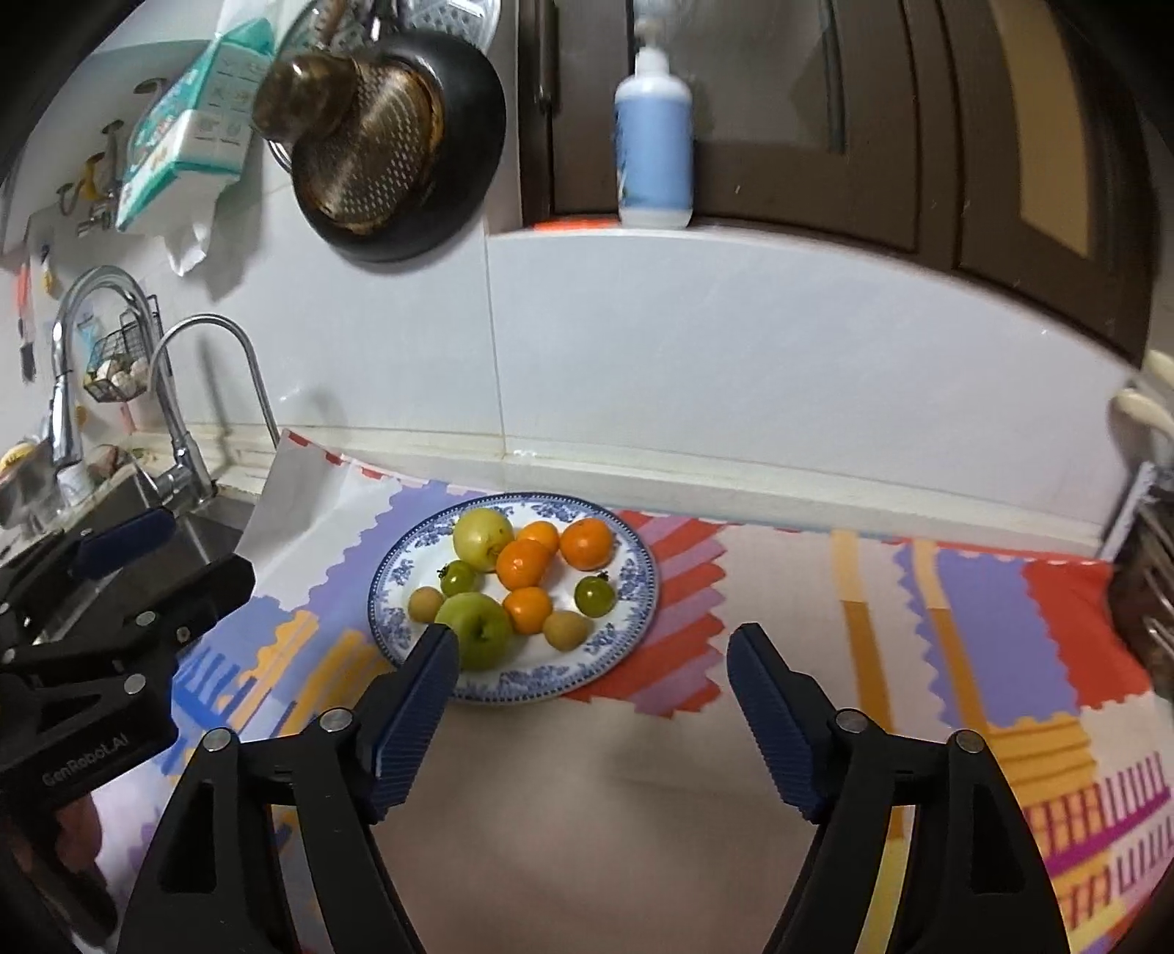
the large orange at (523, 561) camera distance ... 12.2 in.
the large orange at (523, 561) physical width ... 1.4 in.
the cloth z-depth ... 7.7 in.
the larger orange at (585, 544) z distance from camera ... 13.2 in.
